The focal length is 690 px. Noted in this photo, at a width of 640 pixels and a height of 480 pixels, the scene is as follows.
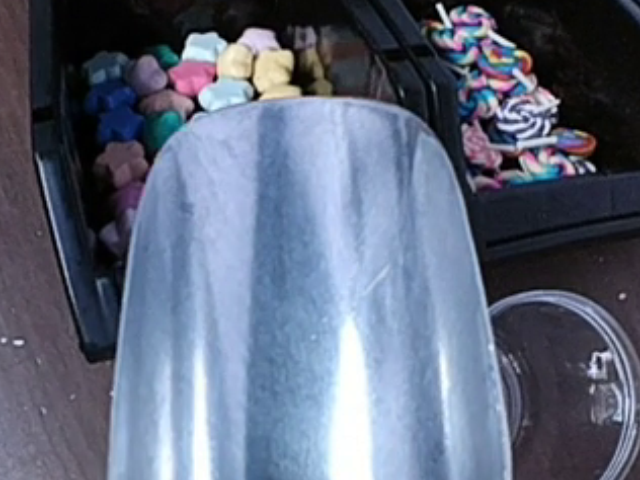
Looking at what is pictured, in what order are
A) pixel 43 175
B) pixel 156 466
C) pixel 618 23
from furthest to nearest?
pixel 618 23, pixel 43 175, pixel 156 466

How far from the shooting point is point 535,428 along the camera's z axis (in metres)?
0.326

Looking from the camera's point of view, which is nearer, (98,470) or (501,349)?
(98,470)

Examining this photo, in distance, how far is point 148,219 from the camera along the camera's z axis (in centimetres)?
11.3

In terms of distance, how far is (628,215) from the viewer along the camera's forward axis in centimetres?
24.8

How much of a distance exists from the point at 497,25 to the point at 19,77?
24.6 centimetres

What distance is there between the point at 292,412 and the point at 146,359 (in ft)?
0.078

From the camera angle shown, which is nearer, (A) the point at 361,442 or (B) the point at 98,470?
(A) the point at 361,442

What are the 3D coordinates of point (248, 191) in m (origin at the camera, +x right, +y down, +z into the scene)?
(-0.012, -0.008, 0.119)

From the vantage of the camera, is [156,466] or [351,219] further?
[351,219]

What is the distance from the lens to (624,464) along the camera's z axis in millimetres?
232

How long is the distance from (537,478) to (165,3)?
11.47 inches

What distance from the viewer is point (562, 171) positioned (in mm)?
300

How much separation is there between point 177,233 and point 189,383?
26mm

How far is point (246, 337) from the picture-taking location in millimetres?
108

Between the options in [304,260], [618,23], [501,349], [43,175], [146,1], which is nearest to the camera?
[304,260]

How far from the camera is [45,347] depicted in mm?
287

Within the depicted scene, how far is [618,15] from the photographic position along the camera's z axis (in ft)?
0.881

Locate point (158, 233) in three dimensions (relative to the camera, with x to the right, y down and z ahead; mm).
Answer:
(-27, -1, 112)

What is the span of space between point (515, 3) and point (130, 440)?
0.313m

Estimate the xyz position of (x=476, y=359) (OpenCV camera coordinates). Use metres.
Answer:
(0.024, 0.018, 0.101)

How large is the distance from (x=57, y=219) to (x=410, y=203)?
0.396 feet

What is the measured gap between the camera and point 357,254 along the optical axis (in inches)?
4.46
